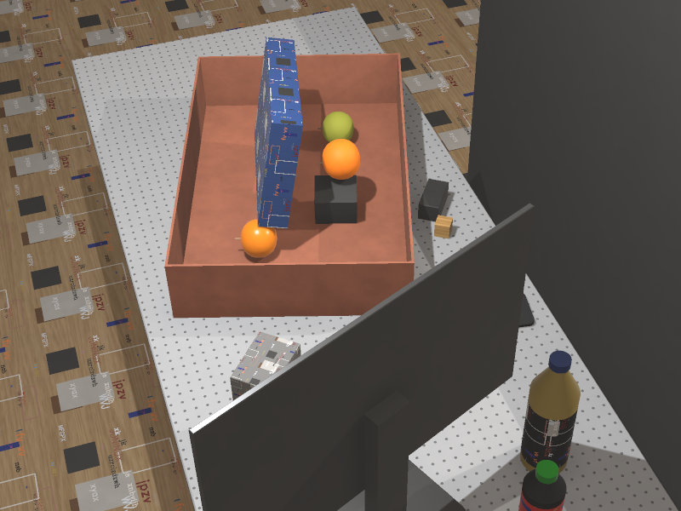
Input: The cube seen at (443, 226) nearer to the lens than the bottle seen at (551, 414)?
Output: No
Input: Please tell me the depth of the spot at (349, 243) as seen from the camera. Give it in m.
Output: About 2.0 meters
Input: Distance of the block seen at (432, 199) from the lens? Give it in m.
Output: About 2.1 meters
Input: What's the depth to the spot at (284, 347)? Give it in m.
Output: About 1.6 meters
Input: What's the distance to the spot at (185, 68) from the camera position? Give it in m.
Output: About 2.4 meters
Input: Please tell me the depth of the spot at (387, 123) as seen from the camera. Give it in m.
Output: About 2.3 meters
